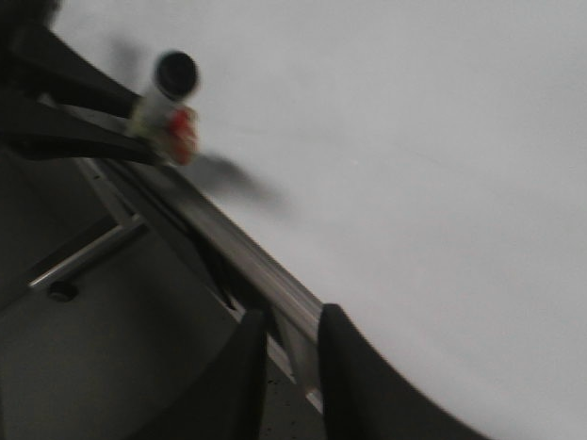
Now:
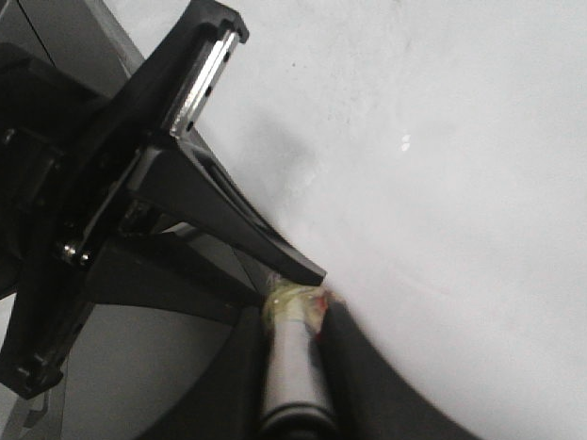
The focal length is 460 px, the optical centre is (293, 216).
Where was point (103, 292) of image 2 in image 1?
moved
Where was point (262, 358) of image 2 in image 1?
on the gripper
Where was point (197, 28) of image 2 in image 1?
moved
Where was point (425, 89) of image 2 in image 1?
out of view
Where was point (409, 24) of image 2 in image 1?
out of view
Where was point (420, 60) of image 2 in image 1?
out of view
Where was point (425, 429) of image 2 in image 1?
on the gripper
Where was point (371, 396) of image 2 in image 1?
on the gripper
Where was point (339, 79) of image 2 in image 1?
out of view
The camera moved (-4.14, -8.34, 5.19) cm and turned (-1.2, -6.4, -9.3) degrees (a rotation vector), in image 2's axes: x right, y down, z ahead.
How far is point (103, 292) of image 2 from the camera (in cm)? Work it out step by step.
Match in image 1: it moved, so can't triangulate
Depth: about 16.0 cm
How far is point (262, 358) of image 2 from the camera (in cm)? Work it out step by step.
Match in image 1: it moves with the camera, so can't triangulate
Depth: about 9.2 cm
